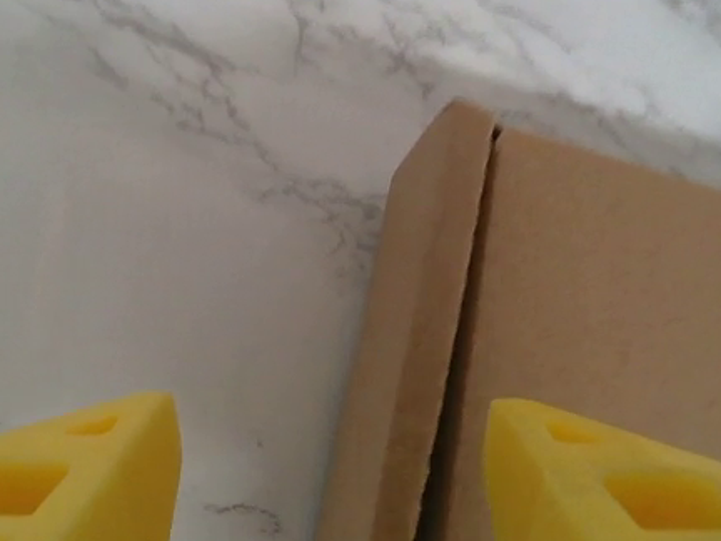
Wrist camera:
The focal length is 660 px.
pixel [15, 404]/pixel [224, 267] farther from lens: pixel [224, 267]
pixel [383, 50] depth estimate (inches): 7.4
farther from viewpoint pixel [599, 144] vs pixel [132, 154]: pixel [599, 144]
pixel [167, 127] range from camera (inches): 6.2
